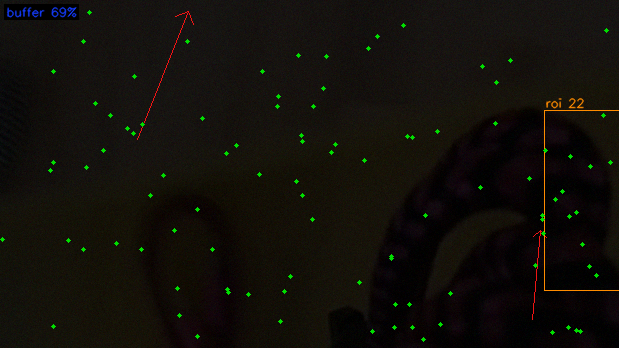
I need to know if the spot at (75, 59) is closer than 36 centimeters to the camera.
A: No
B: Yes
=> B
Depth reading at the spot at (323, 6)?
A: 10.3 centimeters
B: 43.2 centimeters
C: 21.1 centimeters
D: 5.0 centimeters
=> C
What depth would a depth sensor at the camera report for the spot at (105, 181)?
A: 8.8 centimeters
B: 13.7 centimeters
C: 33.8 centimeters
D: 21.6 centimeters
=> D
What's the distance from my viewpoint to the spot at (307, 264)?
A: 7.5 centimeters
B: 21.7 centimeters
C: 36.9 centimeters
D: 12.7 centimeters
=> B
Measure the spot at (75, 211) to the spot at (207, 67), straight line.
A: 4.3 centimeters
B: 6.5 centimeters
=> B
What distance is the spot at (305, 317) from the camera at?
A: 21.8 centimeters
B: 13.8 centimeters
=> A
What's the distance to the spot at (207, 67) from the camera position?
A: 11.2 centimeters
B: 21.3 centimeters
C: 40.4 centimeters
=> B
